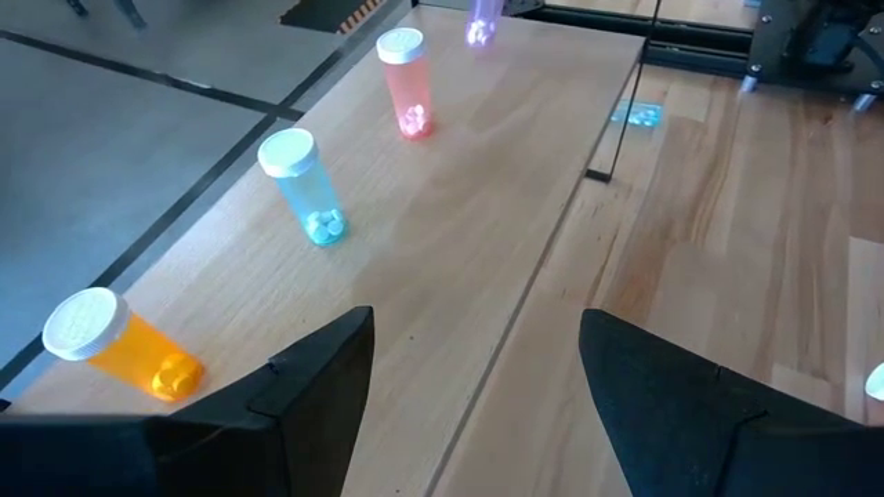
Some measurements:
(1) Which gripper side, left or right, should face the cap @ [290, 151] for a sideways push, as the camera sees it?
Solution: Left
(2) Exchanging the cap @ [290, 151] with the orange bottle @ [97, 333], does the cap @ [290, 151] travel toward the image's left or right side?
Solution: Left
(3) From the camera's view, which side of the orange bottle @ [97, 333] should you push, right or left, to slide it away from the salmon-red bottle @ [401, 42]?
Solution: Right
